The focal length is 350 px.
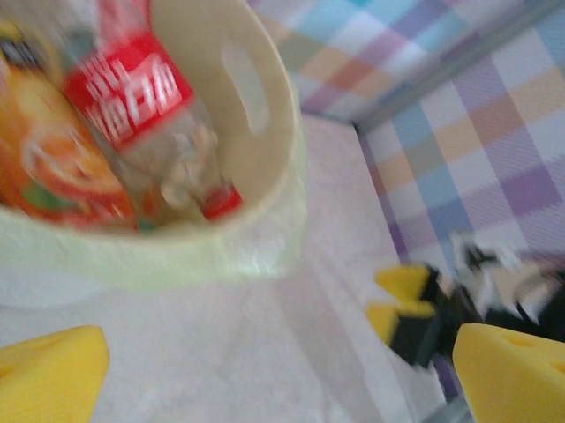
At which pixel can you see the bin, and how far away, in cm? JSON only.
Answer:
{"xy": [266, 176], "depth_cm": 25.6}

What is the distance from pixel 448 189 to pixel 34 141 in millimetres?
859

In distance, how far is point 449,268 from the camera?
2.767 feet

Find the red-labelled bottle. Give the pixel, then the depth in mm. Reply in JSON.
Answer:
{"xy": [135, 86], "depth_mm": 183}

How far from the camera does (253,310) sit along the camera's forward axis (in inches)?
21.21

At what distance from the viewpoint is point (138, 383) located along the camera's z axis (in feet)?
1.319

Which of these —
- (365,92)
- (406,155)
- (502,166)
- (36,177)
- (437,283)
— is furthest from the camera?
(406,155)

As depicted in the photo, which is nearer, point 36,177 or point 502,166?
point 36,177

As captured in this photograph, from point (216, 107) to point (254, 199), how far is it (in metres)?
0.149

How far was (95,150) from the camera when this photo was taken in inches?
7.87

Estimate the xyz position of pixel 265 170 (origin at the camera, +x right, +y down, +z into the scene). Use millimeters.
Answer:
(-9, -32, 267)

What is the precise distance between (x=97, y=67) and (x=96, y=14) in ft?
0.248

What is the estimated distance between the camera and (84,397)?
83 mm

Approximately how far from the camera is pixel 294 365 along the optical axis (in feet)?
1.801

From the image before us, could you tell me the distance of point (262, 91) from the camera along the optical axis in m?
0.298

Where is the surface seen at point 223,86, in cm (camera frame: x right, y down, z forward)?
(-5.0, -11.8, 32.4)

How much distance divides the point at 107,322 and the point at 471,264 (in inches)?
15.89

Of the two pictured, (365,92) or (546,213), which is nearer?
(546,213)

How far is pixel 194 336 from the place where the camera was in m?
0.465
